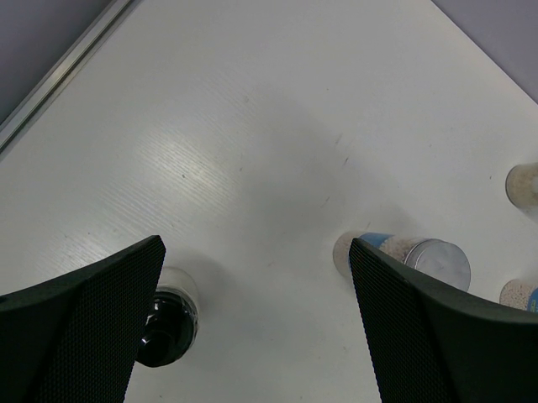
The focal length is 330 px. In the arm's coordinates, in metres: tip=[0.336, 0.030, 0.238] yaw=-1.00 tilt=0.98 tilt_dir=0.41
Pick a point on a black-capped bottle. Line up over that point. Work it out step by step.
Black-capped bottle: at (168, 323)
Going straight down, the gripper lands at: (215, 234)
Gap right in the image: about -0.041 m
Gap up in the image: about -0.063 m
Image right, in the arm's axes = (cos(yaw), sin(yaw)) = (cos(-1.00), sin(-1.00)) = (0.540, -0.841)
Image up, in the arm's axes = (-sin(yaw), cos(yaw)) = (0.841, 0.540)
Move = gap right * image right + gap up * image up = -0.041 * (0.540, -0.841) + (-0.063) * (0.841, 0.540) = (-0.075, 0.000) m
New position = tip + move = (0.336, 0.030) + (-0.075, 0.000) = (0.261, 0.030) m
Distance to move = sqrt((-0.075)^2 + 0.000^2) = 0.075 m
Lined up before the move (within 0.02 m)? 0.075 >= 0.02, so no
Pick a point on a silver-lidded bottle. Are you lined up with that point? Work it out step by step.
Silver-lidded bottle: at (412, 256)
Going straight down, the gripper lands at: (215, 234)
Gap right in the image: about 0.147 m
Gap up in the image: about -0.014 m
Image right, in the arm's axes = (cos(yaw), sin(yaw)) = (cos(-1.00), sin(-1.00)) = (0.540, -0.841)
Image up, in the arm's axes = (-sin(yaw), cos(yaw)) = (0.841, 0.540)
Move = gap right * image right + gap up * image up = 0.147 * (0.540, -0.841) + (-0.014) * (0.841, 0.540) = (0.068, -0.131) m
New position = tip + move = (0.336, 0.030) + (0.068, -0.131) = (0.404, -0.101) m
Distance to move = sqrt(0.068^2 + (-0.131)^2) = 0.148 m
Lined up (within 0.02 m)? 0.148 >= 0.02, so no
